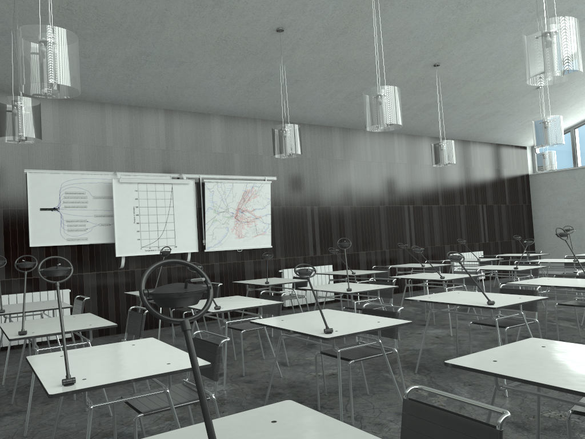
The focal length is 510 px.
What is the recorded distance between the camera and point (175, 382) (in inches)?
178

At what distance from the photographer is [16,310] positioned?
4.95 metres

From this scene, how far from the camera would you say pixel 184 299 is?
977 millimetres

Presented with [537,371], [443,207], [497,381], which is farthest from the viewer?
[443,207]

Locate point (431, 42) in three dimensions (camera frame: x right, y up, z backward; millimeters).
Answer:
(2042, 2615, -7468)

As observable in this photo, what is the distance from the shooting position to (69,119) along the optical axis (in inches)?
270

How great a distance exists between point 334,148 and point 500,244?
5.30 metres

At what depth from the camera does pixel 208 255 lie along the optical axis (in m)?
7.84

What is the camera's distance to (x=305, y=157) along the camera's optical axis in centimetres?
904

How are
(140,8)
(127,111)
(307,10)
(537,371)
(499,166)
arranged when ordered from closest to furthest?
(537,371) → (140,8) → (307,10) → (127,111) → (499,166)

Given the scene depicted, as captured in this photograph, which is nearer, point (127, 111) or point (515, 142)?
point (127, 111)

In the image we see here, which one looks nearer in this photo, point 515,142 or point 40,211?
point 40,211

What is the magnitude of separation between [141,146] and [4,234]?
7.03 ft

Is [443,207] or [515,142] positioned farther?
[515,142]

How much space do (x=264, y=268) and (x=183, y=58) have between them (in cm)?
355

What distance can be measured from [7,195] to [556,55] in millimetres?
6173

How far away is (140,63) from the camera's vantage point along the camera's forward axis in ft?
21.3

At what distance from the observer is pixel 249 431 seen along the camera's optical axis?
60.8 inches

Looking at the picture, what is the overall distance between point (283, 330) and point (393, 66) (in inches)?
230

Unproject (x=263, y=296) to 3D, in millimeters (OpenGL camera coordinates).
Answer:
(-297, -782, -5116)

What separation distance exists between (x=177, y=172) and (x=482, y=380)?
5.24 m

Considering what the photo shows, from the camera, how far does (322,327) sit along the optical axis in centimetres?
320

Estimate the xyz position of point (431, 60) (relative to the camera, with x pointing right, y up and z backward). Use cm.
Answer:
(217, 250, -795)
